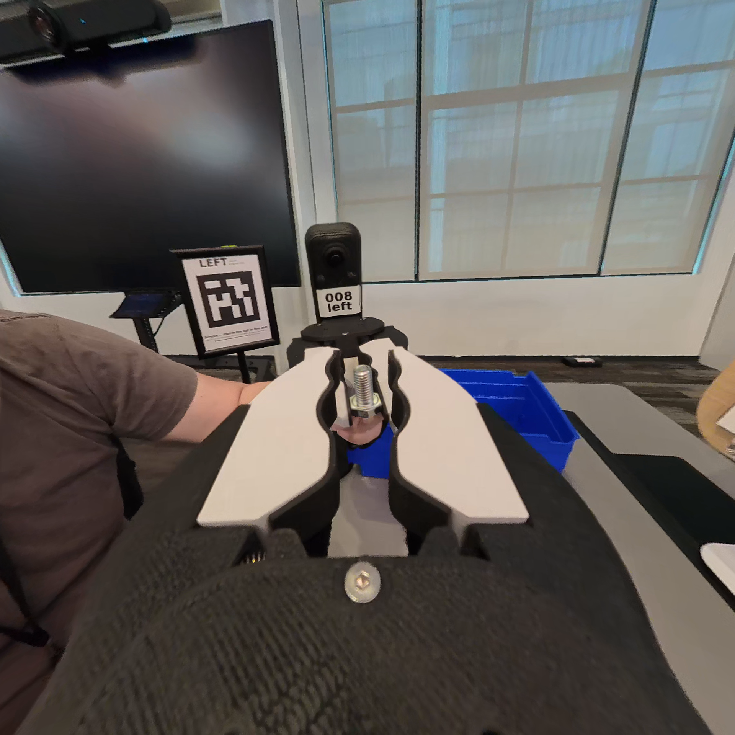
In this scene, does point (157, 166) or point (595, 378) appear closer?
point (157, 166)

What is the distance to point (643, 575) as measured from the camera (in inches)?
12.37

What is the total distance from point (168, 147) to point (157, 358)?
142.9 cm

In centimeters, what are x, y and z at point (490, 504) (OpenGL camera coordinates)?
(2.7, -2.9, -6.6)

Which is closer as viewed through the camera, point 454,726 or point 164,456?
point 454,726

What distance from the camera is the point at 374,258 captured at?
2.838 metres

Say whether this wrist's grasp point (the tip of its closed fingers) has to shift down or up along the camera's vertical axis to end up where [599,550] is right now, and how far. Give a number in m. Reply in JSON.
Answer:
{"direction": "down", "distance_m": 0.041}

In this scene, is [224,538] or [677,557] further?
[677,557]

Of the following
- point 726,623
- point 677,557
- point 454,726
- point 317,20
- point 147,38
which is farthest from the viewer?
point 317,20

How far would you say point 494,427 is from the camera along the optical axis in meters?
0.086

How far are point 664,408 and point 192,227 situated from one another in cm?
293.5

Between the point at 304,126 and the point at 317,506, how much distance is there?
305.0 centimetres

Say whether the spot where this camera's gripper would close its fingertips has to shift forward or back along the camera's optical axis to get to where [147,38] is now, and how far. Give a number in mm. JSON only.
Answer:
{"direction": "forward", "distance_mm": 1116}

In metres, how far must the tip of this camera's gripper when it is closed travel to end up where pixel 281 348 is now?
2.843

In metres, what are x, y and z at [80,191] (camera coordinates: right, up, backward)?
(-1.341, 0.824, -1.441)

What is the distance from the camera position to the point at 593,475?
449mm

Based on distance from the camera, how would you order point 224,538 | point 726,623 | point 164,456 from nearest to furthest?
point 224,538
point 726,623
point 164,456

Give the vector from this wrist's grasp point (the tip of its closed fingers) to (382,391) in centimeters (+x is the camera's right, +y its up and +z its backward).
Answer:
(1.0, -2.0, -2.8)

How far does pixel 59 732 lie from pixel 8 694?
45.0 cm

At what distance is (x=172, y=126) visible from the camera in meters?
1.293

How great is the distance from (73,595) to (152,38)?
1938 millimetres

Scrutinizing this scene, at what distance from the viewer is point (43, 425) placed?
12.48 inches

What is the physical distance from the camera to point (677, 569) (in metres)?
0.319

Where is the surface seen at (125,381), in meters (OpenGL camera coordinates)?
(-0.289, -0.017, -0.368)

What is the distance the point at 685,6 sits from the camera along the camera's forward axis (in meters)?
2.034

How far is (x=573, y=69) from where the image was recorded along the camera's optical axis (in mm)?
2220

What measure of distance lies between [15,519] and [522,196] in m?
3.163
